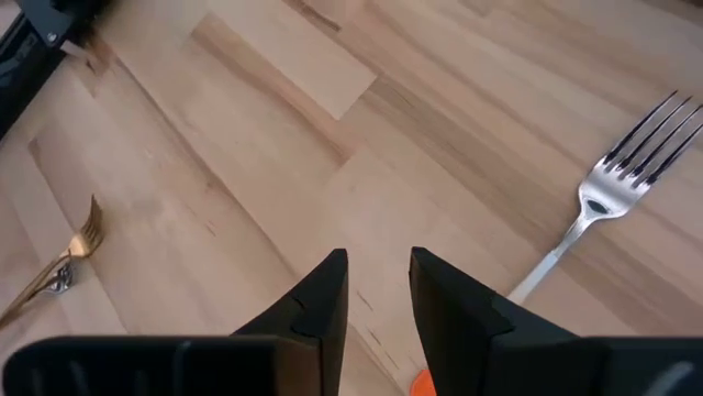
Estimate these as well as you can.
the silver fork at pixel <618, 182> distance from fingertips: 15.2 cm.
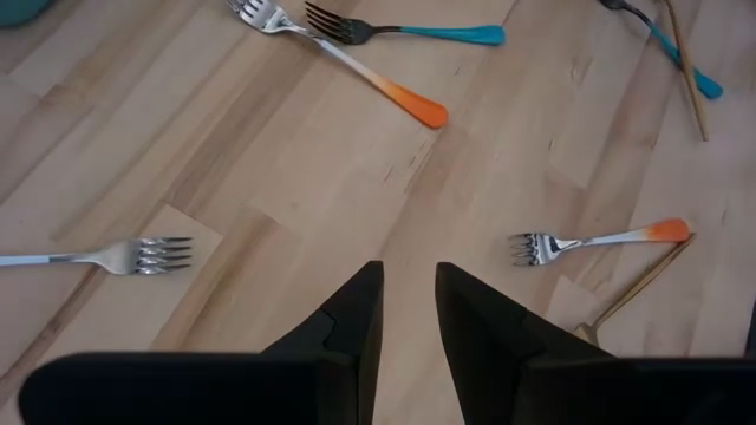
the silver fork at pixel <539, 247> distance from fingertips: 22.4 cm.
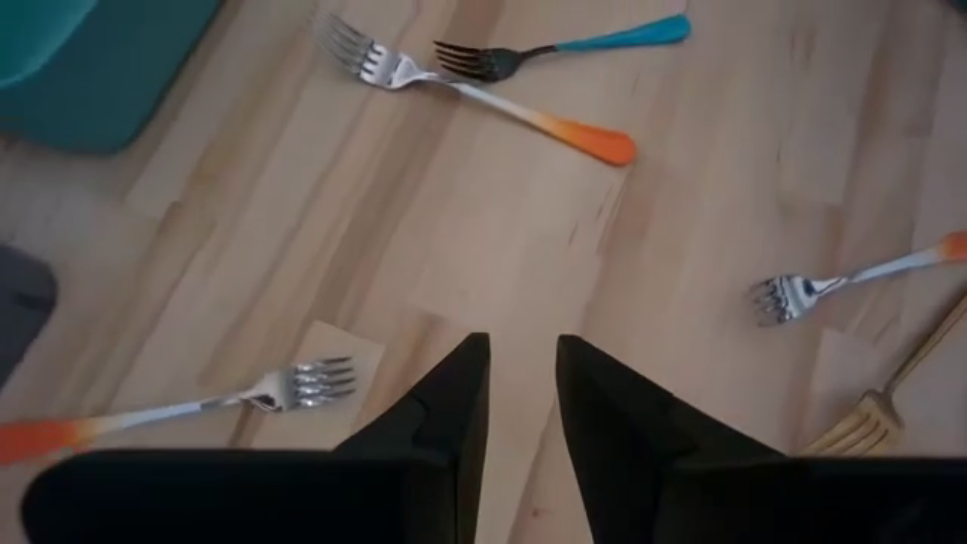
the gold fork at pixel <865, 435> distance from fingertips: 26.9 cm.
